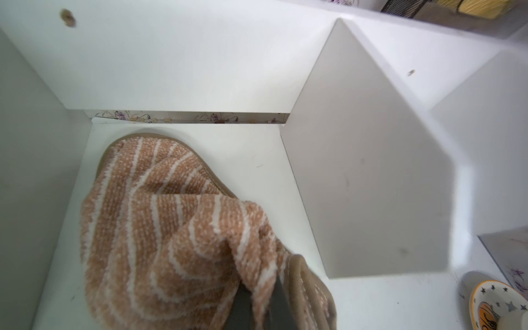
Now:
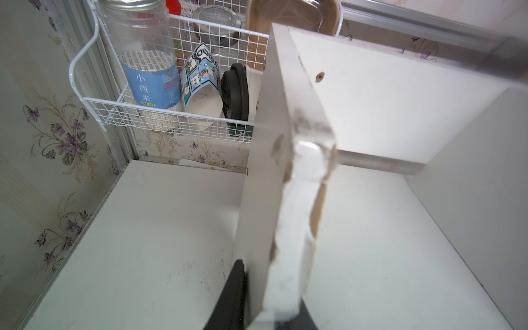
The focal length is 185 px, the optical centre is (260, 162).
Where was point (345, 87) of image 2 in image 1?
[123, 28]
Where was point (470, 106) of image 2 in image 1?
[304, 45]
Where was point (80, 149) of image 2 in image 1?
out of view
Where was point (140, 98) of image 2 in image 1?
out of view
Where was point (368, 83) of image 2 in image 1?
[150, 20]
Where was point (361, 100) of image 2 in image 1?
[159, 45]
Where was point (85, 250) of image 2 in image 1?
out of view
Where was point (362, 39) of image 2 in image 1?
out of view
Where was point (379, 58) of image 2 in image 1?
out of view
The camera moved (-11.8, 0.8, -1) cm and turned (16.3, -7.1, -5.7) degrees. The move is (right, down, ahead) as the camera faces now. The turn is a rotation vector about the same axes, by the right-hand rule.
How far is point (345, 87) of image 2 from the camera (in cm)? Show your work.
In image 1: (123, 28)
Lens distortion: small, but non-square pixels can throw off triangulation
Depth by eye ≈ 13.5 cm
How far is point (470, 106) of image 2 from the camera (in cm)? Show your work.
In image 1: (304, 45)
Lens distortion: small, but non-square pixels can throw off triangulation
Depth by eye ≈ 15.0 cm
